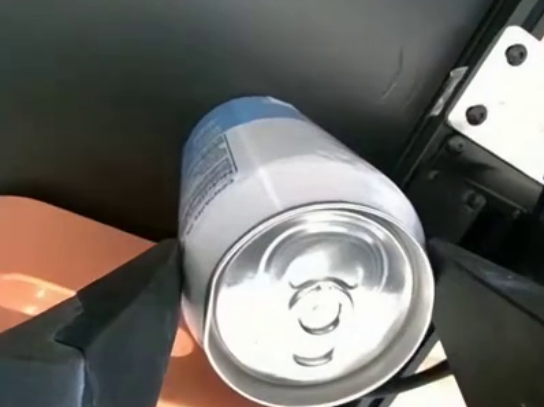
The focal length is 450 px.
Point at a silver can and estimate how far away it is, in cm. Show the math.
Position in the image: (308, 298)
Edge pixels: (183, 258), (422, 245)
Size in the image = √((422 - 183)² + (258 - 245)²) = 239 px
Physical size ≈ 5.2 cm
Distance from the camera = focal length × physical size / size in the image = 450 × 5.2 / 239 = 9.8 cm
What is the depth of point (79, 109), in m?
0.189
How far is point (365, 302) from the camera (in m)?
0.104
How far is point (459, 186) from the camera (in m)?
0.176
